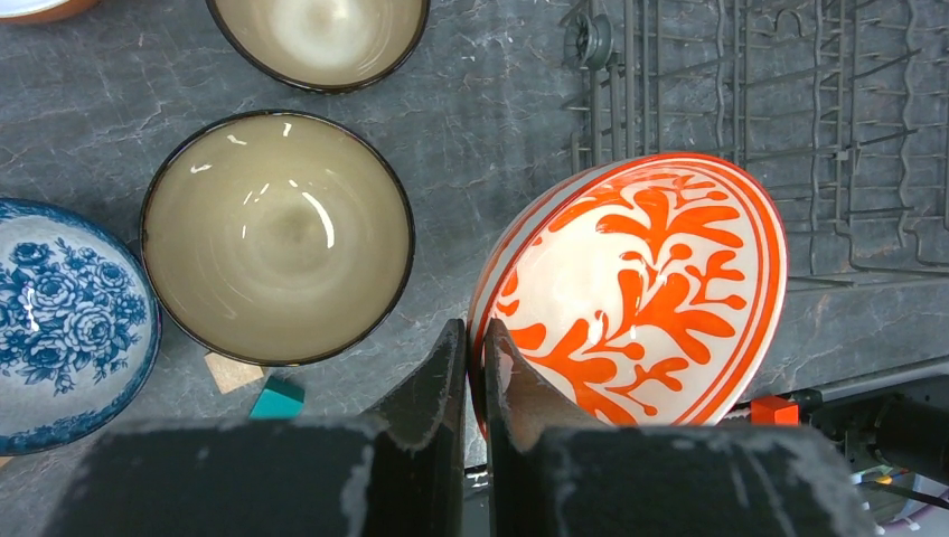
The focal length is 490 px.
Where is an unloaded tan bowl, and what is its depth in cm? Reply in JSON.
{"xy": [278, 232], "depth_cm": 29.0}
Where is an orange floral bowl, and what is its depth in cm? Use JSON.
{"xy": [633, 279], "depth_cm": 19.0}
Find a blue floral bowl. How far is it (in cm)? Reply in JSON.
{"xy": [81, 329], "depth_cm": 26.6}
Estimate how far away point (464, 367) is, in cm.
11.7
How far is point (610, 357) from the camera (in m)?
0.194
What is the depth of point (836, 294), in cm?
43.9
